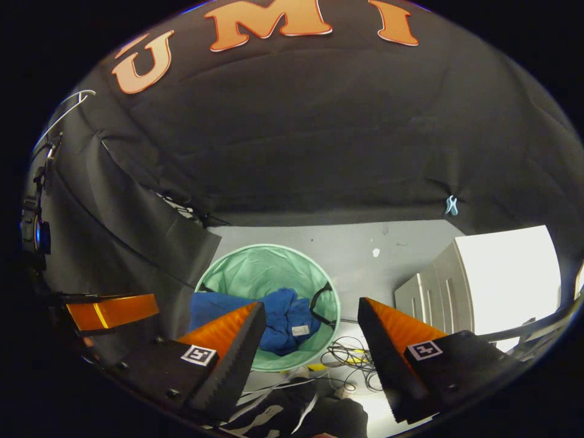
Q1. Is pixel column 381, row 92 less than 10 inches from the camera?
[1] No
[2] Yes
A1. [1] No

Q2. Report the depth difference of pixel column 378, row 227 with respect to pixel column 377, row 185.
[1] 9.9 inches
[2] 3.9 inches
[3] 6.2 inches
[4] 2.5 inches
A2. [3] 6.2 inches

Q3. Given the grey floor at column 353, row 249 and pixel column 428, row 150, return the one closer to the camera.
[1] pixel column 428, row 150
[2] the grey floor at column 353, row 249
A3. [1] pixel column 428, row 150

Q4. How far away from the viewer does pixel column 139, row 197 sit?
[1] 62.4 inches
[2] 29.1 inches
A4. [2] 29.1 inches

Q5. Any idea how far pixel column 378, row 227 is from pixel column 375, row 161?
[1] 18.6 inches
[2] 10.2 inches
[3] 5.6 inches
A5. [1] 18.6 inches

Q6. What's the camera's distance to pixel column 250, row 79?
[1] 67.2 inches
[2] 28.8 inches
[3] 18.8 inches
[4] 44.0 inches
A6. [3] 18.8 inches

Q7. Distance between pixel column 377, row 185 and the grey floor at column 353, row 249 please
[1] 3.8 inches
[2] 16.2 inches
[3] 33.4 inches
[4] 7.9 inches
A7. [2] 16.2 inches

Q8. What's the distance from my viewpoint to pixel column 375, row 161?
[1] 31.4 inches
[2] 18.4 inches
A8. [1] 31.4 inches

